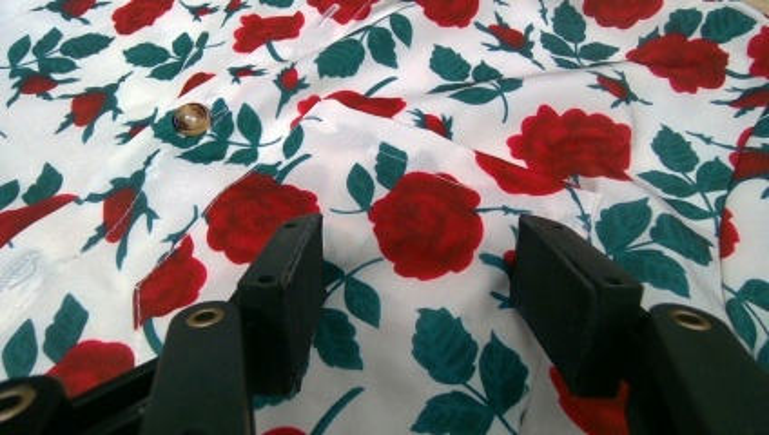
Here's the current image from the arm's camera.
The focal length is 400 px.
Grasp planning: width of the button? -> 1.3cm.
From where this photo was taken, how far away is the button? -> 13.7cm.
